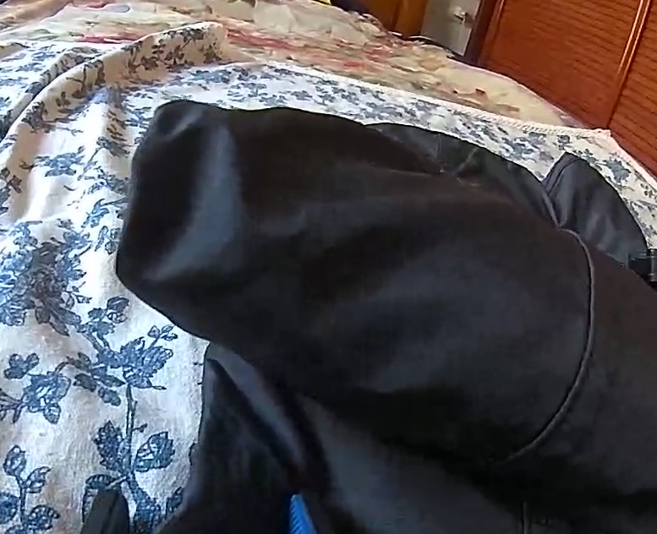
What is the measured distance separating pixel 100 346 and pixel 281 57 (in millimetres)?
786

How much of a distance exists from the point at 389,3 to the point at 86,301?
2.026m

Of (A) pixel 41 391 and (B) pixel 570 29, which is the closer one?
(A) pixel 41 391

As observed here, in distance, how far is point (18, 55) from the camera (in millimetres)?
542

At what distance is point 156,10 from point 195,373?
1.194 meters

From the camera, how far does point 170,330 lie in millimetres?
179

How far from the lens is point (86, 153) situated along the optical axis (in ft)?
1.023

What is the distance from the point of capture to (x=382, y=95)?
0.762 m

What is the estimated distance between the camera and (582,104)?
128.4 cm

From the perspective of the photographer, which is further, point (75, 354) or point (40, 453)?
point (75, 354)

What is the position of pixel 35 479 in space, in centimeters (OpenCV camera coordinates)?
(-6.9, 4.9, 10.1)

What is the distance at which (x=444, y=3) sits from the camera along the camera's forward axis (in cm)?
201.8

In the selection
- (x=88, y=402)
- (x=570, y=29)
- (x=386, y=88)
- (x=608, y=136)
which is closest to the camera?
(x=88, y=402)

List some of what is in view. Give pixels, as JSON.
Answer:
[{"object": "black garment", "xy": [429, 335]}]

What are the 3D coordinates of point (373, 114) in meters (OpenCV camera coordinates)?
(0.062, -0.192, 0.634)

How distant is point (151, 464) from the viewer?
119mm

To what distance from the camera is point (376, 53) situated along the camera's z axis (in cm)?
126.8

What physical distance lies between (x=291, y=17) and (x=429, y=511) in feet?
5.039
